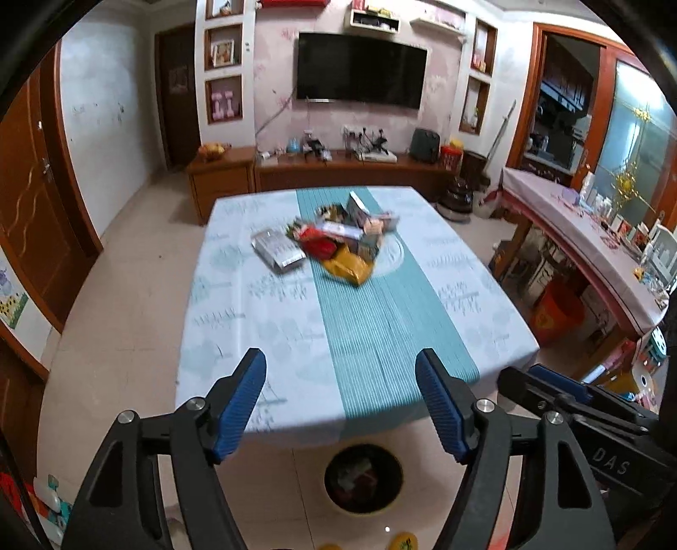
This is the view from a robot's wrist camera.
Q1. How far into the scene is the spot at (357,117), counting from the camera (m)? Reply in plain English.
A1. In camera coordinates, the spot at (357,117) has a depth of 1.92 metres.

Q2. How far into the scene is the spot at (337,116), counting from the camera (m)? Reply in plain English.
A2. In camera coordinates, the spot at (337,116) has a depth of 1.87 metres.

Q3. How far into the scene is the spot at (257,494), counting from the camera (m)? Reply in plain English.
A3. In camera coordinates, the spot at (257,494) has a depth of 0.67 metres.

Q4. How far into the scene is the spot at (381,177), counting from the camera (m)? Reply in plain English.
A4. In camera coordinates, the spot at (381,177) has a depth of 1.97 metres.

